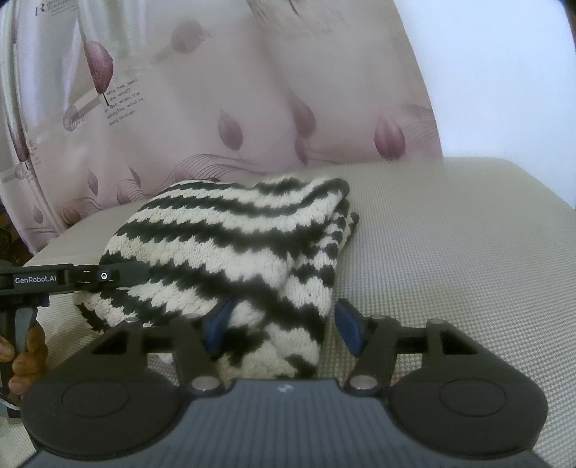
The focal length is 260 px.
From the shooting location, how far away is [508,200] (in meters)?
0.233

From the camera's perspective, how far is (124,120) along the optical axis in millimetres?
472

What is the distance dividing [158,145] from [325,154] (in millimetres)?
358

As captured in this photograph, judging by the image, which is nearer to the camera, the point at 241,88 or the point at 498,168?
the point at 498,168

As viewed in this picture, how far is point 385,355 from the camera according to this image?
6.8 centimetres

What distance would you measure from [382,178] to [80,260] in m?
0.509

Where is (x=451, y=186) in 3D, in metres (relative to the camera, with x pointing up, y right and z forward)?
(0.071, 0.220, 0.301)

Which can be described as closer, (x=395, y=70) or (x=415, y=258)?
(x=415, y=258)

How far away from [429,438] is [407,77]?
48.2 cm

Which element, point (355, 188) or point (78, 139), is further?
point (78, 139)

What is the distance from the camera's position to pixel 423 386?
0.050 m

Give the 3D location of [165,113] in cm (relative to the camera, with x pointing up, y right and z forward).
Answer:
(26.4, -24.8, 48.2)

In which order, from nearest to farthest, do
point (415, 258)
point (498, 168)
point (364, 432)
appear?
point (364, 432)
point (415, 258)
point (498, 168)

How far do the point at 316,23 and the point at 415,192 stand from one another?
307 mm

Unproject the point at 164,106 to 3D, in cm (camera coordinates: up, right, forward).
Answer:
(27.9, -24.9, 47.3)

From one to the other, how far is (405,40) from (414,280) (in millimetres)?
401

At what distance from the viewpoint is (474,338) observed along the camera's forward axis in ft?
0.394

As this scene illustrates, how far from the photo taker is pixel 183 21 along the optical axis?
37.2 cm

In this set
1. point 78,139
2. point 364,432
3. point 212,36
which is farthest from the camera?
point 78,139

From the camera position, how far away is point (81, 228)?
1.941 feet

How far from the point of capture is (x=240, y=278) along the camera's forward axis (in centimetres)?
14.9

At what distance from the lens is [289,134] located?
18.54 inches

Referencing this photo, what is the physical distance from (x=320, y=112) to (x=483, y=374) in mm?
439
